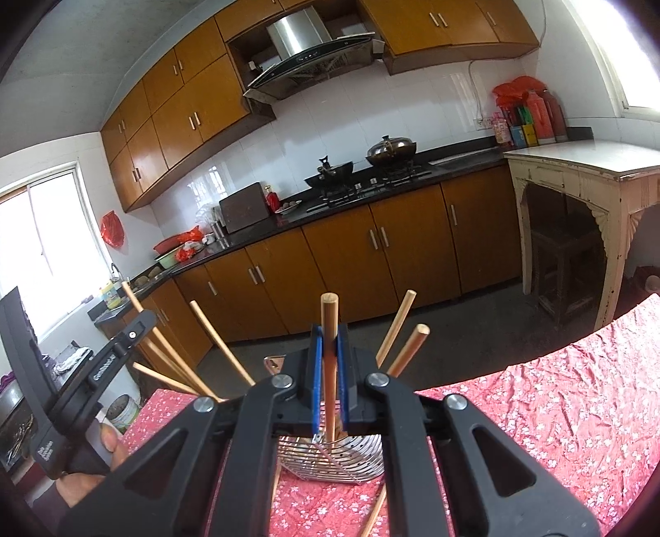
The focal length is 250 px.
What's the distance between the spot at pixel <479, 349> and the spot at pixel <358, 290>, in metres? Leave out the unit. 0.743
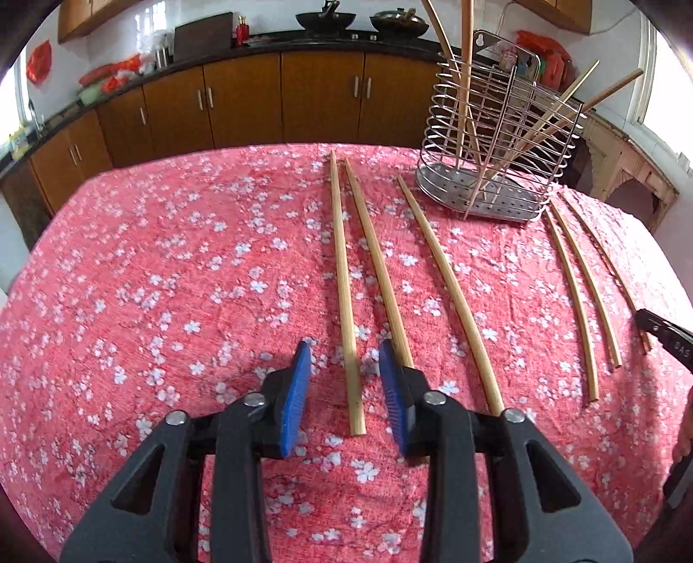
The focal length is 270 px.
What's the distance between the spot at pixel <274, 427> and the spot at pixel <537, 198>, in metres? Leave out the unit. 0.318
